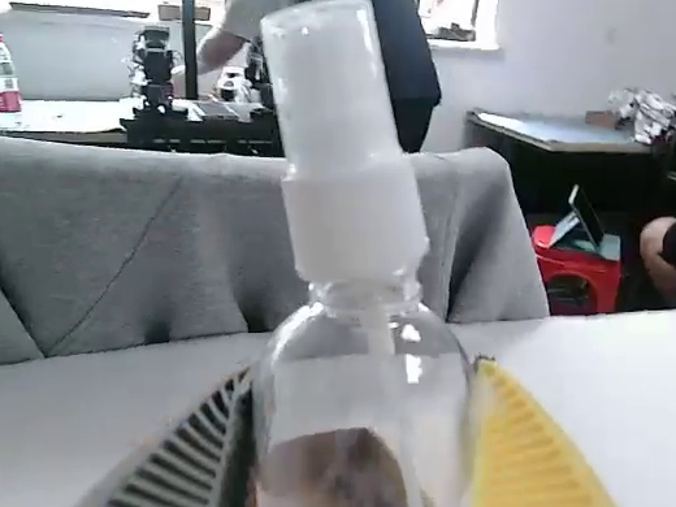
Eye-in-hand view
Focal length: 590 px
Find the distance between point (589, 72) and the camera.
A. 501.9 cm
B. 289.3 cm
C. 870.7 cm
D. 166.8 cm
B. 289.3 cm
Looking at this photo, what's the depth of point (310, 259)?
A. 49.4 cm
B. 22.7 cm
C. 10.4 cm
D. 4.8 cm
C. 10.4 cm
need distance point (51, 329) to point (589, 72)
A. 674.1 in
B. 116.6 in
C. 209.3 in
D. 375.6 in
B. 116.6 in
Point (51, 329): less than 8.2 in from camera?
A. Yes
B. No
B. No
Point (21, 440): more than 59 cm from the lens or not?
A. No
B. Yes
A. No
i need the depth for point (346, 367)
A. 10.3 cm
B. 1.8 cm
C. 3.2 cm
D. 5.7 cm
A. 10.3 cm
